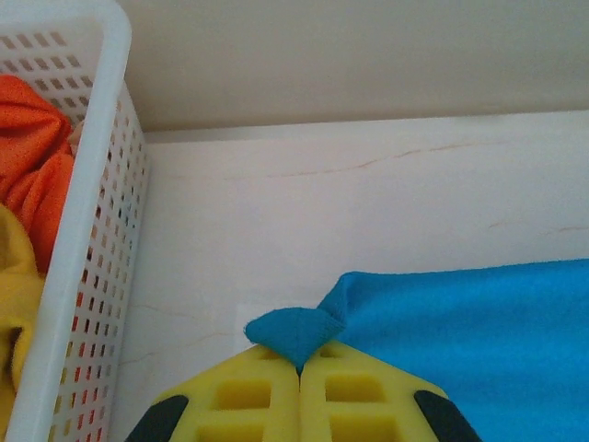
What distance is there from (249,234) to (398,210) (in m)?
0.098

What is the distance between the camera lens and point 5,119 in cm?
21.1

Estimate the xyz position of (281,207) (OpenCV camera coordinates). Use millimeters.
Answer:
(-9, -9, 246)

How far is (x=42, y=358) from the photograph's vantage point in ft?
0.395

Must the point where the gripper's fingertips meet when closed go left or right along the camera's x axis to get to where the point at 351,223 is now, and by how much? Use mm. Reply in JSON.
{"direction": "right", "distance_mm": 35}

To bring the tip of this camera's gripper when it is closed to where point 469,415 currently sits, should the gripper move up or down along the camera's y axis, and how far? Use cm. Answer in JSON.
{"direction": "down", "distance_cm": 6.7}

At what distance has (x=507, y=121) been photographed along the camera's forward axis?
249mm

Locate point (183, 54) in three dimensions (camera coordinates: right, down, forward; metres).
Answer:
(-0.070, -0.104, 0.226)

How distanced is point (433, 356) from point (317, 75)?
0.186 m

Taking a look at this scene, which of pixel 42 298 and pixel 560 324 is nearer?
pixel 42 298

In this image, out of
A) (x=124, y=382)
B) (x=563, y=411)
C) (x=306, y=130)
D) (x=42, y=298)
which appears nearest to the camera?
(x=42, y=298)

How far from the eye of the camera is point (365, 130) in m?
0.259

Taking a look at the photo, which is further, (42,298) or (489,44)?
(489,44)

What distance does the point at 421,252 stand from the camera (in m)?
0.224

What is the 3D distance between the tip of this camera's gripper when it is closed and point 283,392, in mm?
29

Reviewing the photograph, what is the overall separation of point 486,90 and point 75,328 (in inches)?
10.97

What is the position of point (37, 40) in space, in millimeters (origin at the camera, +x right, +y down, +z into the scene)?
(-140, -97, 195)

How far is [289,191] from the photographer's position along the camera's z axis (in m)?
0.249

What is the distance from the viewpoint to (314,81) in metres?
0.244

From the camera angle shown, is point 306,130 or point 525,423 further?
point 306,130

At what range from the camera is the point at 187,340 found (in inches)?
8.74

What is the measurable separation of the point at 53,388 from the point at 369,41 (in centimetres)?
22.5

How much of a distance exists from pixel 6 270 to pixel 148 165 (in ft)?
0.413

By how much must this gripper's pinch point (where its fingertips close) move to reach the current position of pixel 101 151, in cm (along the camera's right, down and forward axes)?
(-8.4, -6.4, 5.9)

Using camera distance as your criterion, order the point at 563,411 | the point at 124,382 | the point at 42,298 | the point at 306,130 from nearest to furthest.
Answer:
the point at 42,298 → the point at 563,411 → the point at 124,382 → the point at 306,130

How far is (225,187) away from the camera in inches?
10.09

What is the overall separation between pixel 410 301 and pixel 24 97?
0.843 ft
